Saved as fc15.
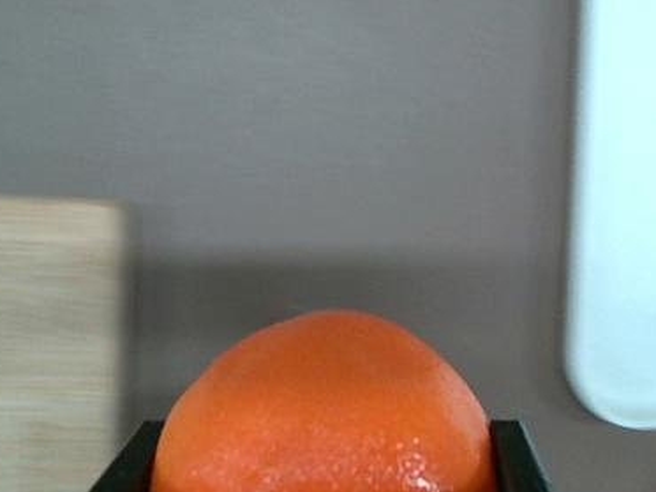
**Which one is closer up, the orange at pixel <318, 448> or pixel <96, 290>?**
the orange at pixel <318, 448>

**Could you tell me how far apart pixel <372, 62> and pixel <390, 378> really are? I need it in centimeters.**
roughly 17.4 centimetres

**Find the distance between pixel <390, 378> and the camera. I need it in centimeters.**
roughly 13.8 centimetres

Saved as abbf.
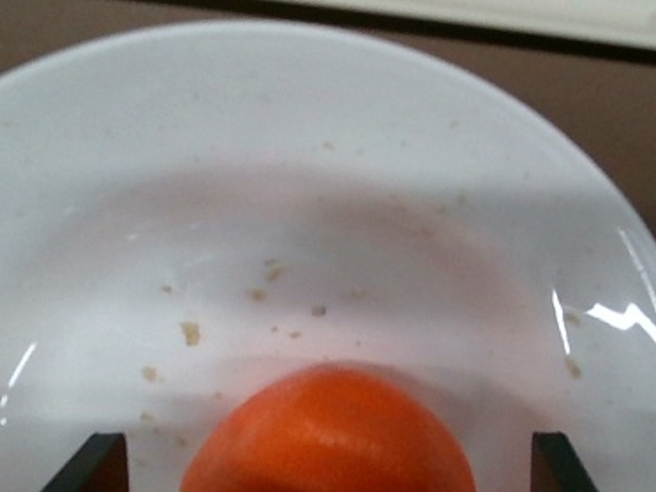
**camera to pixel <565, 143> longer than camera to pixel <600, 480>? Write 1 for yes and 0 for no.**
0

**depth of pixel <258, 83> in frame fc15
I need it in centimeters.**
roughly 27.5 centimetres

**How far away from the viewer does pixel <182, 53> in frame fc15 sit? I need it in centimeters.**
roughly 27.1 centimetres

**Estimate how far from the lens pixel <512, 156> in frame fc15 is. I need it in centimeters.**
roughly 28.8 centimetres

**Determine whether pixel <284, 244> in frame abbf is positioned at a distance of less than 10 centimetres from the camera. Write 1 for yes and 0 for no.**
0

